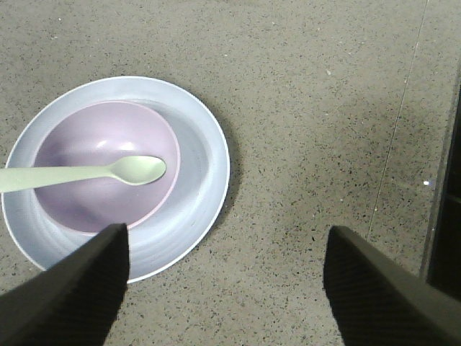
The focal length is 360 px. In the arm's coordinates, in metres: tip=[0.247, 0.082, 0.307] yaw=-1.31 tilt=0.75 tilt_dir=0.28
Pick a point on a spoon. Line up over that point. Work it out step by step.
Spoon: pixel (130, 169)
Where the gripper would land: (229, 286)
Gap right in the image ≈ -0.100 m
Gap up in the image ≈ 0.109 m
Image right, in the arm's axes = (cos(yaw), sin(yaw)) = (cos(-1.31), sin(-1.31)) = (0.258, -0.966)
Image up, in the arm's axes = (-sin(yaw), cos(yaw)) = (0.966, 0.258)
Move = gap right * image right + gap up * image up = -0.100 * (0.258, -0.966) + 0.109 * (0.966, 0.258) = (0.079, 0.125) m
New position = tip + move = (0.247, 0.082) + (0.079, 0.125) = (0.326, 0.207) m
Length of the move = sqrt(0.079^2 + 0.125^2) = 0.148 m
Lined up already (within 0.02 m)? 0.148 >= 0.02, so no
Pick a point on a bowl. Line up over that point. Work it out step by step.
Bowl: pixel (103, 132)
Where the gripper would land: (229, 286)
Gap right in the image ≈ -0.133 m
Gap up in the image ≈ 0.148 m
Image right, in the arm's axes = (cos(yaw), sin(yaw)) = (cos(-1.31), sin(-1.31)) = (0.258, -0.966)
Image up, in the arm's axes = (-sin(yaw), cos(yaw)) = (0.966, 0.258)
Move = gap right * image right + gap up * image up = -0.133 * (0.258, -0.966) + 0.148 * (0.966, 0.258) = (0.109, 0.167) m
New position = tip + move = (0.247, 0.082) + (0.109, 0.167) = (0.356, 0.249) m
Length of the move = sqrt(0.109^2 + 0.167^2) = 0.199 m
Lined up already (within 0.02 m)? 0.199 >= 0.02, so no
